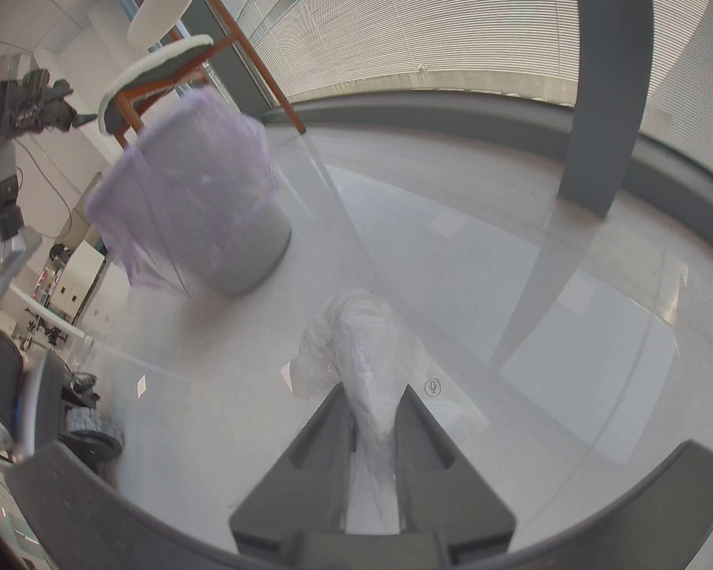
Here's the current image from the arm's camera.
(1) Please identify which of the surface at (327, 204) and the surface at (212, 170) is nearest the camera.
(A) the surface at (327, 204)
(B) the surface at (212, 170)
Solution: B
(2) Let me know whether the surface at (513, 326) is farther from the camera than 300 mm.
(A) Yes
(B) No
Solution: B
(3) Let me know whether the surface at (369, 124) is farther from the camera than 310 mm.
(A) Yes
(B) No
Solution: A
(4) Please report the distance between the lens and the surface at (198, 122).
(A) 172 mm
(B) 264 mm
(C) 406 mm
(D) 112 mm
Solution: A
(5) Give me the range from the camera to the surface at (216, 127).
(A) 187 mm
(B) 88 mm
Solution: A
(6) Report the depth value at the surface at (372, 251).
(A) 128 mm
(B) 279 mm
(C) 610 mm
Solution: B
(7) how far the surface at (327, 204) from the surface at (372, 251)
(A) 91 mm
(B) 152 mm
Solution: B
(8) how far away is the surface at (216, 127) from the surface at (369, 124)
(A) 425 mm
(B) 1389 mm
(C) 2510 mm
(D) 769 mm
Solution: A
